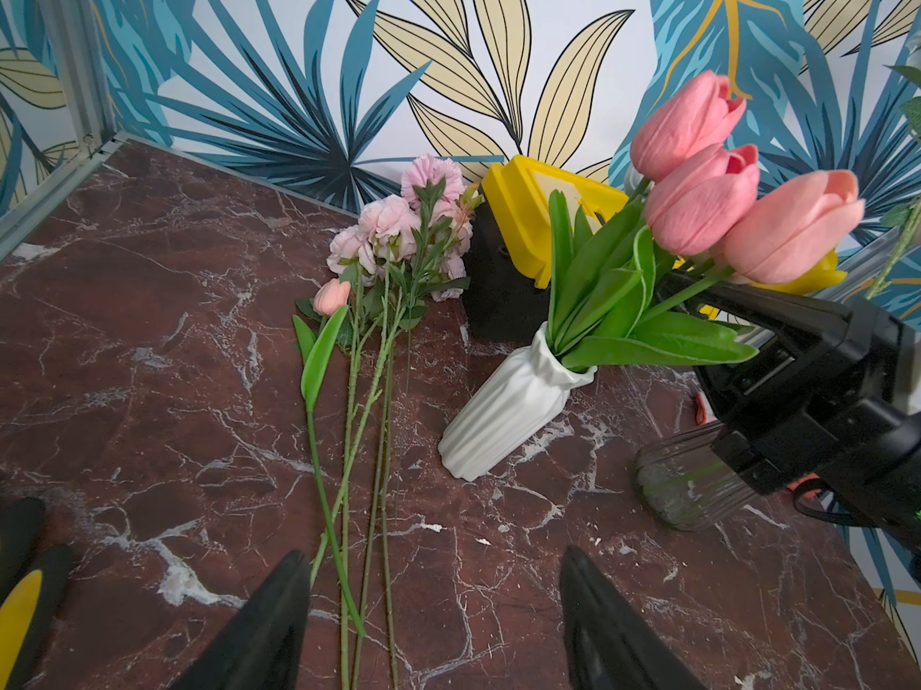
### Turn this photo upside down. Is the white vase then to the left or right of the gripper?
Left.

### As seen from the camera, a string stretched from the gripper to the white vase would run in which direction, right or left?
Right.

